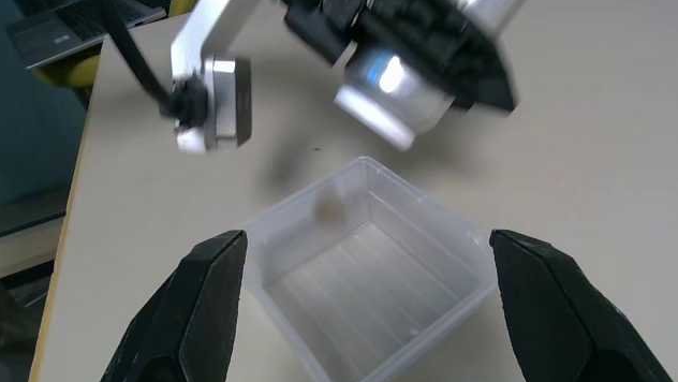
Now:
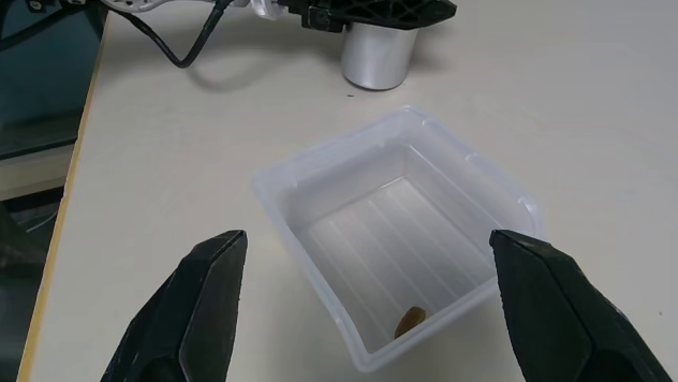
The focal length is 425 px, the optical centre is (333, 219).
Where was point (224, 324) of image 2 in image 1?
on the gripper
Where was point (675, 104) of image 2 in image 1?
[614, 128]
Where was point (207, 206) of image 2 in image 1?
hidden
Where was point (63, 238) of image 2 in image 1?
[54, 311]
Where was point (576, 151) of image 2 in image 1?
[528, 180]
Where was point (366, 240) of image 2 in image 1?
[337, 285]
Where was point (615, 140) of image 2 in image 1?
[562, 165]
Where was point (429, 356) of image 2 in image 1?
out of view
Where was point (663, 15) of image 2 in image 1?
[597, 48]
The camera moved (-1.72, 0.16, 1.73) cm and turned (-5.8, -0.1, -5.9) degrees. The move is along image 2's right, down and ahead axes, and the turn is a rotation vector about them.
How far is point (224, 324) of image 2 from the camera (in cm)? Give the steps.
In image 1: it moves with the camera, so can't triangulate
Depth ≈ 10.0 cm
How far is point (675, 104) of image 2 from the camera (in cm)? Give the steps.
In image 1: (614, 128)
Lens distortion: small
With the camera's turn undone = (614, 128) rotated by (5.8, 0.1, 5.9) degrees = (632, 112)
Shift in x = 632 − 675 = -43 px
Pixels from centre = 632 − 333 = 299 px
Depth = (focal length × move right − pixels from centre × move ahead) ÷ shift = (425 × (-1.72) − 299 × 1.73) ÷ (-43) = (-731 − 517.27) ÷ (-43) = -1248.27 ÷ (-43) = 29.0 cm
